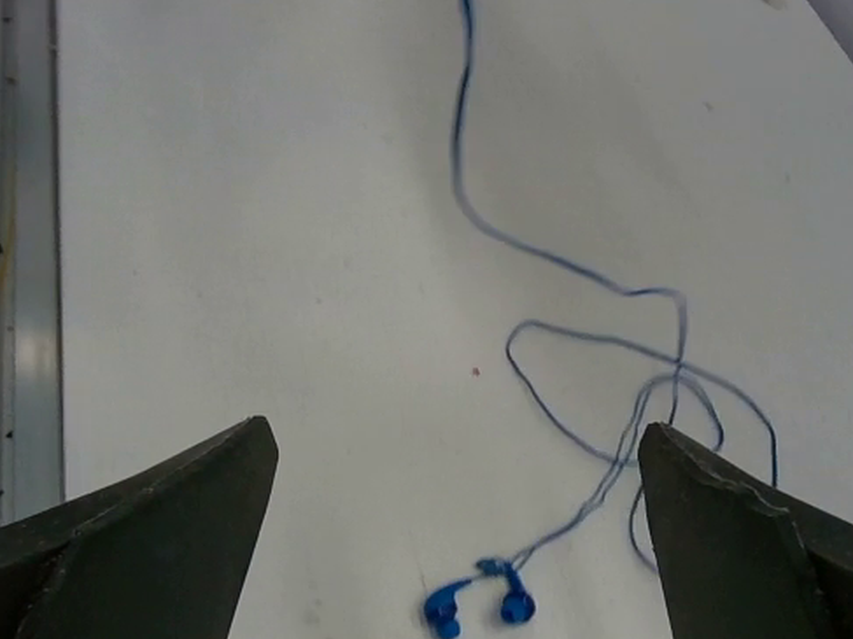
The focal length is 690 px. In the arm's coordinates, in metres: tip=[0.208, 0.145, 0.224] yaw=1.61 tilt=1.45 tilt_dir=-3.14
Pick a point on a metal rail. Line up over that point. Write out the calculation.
Metal rail: at (11, 284)
Spot straight below the gripper: (349, 624)
Gap right in the image ~ -0.197 m
Gap up in the image ~ 0.161 m
Image right, in the arm's axes = (cos(yaw), sin(yaw)) = (cos(1.61), sin(1.61)) = (-0.039, 0.999)
Image up, in the arm's axes = (-sin(yaw), cos(yaw)) = (-0.999, -0.039)
Move = gap right * image right + gap up * image up = -0.197 * (-0.039, 0.999) + 0.161 * (-0.999, -0.039) = (-0.153, -0.203) m
Target = tip + move = (0.208, 0.145) + (-0.153, -0.203) = (0.055, -0.058) m
Length of the move = sqrt((-0.153)**2 + (-0.203)**2) = 0.254 m
Lined up to begin with (within 0.02 m)? 0.254 >= 0.02, so no
